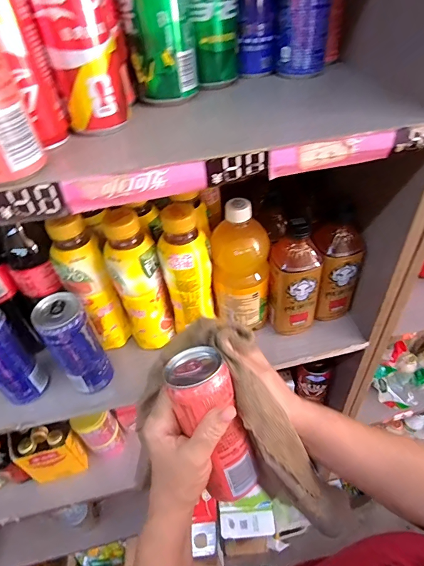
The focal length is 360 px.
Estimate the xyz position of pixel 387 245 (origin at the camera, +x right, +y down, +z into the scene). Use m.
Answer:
(0.227, -0.048, 0.459)

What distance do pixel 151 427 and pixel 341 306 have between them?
1.127 ft

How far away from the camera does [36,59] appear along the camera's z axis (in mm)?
285

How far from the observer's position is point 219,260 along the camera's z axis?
1.527 ft

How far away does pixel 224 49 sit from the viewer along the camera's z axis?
1.282 feet

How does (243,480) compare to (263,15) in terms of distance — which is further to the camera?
(263,15)

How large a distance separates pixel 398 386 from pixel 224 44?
2.256ft

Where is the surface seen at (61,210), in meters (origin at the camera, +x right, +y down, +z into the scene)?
(-0.119, -0.057, 0.294)

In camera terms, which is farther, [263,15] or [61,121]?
[263,15]

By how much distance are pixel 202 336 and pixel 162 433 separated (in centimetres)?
9.4

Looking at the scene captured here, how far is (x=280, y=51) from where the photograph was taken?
410 millimetres

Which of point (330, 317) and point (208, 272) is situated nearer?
point (208, 272)

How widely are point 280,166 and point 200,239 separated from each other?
15.8 cm

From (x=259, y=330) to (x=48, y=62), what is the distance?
41.0 centimetres

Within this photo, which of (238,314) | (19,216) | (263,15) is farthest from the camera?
(238,314)

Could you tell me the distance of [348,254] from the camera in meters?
0.473

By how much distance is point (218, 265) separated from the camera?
1.541 ft

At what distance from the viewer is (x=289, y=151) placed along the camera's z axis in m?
0.297

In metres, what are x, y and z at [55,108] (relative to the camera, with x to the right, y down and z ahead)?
(-0.130, -0.145, 0.310)

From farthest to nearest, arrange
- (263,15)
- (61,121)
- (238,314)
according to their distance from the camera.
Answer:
(238,314)
(263,15)
(61,121)

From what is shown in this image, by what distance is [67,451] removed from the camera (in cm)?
66.9

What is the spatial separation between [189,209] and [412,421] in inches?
35.30

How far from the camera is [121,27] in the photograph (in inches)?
13.38
